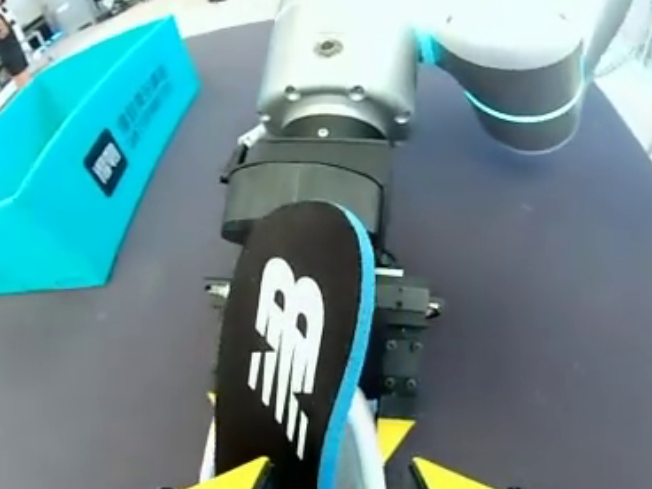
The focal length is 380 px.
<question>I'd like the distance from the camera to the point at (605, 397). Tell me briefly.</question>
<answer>That's 20.7 centimeters.</answer>
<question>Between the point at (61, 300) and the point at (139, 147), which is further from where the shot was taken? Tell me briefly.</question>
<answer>That would be the point at (139, 147).</answer>
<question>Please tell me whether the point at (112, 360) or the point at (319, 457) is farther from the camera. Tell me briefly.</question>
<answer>The point at (112, 360).</answer>
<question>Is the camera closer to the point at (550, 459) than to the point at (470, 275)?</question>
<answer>Yes.</answer>
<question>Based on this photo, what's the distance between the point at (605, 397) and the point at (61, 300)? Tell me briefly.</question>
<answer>About 51.4 centimeters.</answer>
